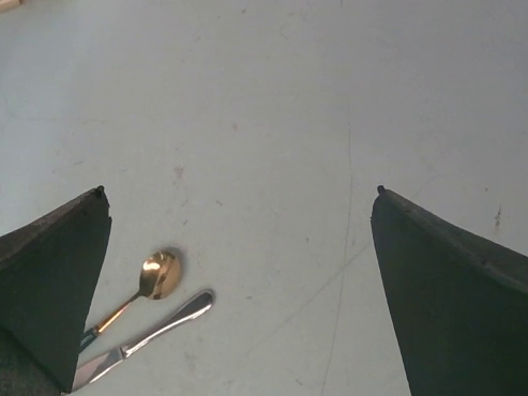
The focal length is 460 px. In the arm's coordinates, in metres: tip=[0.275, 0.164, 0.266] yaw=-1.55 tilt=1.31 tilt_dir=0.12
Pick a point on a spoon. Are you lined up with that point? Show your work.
Spoon: at (162, 270)
Going straight down, the gripper lands at: (347, 283)
Offset right in the image ≈ -0.159 m
Offset up in the image ≈ 0.016 m
Image right, in the arm's axes = (cos(yaw), sin(yaw)) = (cos(-1.55), sin(-1.55)) = (0.021, -1.000)
Image up, in the arm's axes = (-sin(yaw), cos(yaw)) = (1.000, 0.021)
Move = offset right × image right + offset up × image up = -0.159 × (0.021, -1.000) + 0.016 × (1.000, 0.021) = (0.013, 0.159) m
New position = tip + move = (0.275, 0.164) + (0.013, 0.159) = (0.288, 0.323) m
Distance to move = √(0.013² + 0.159²) = 0.160 m
Lined up (within 0.02 m)? 0.160 ≥ 0.02, so no
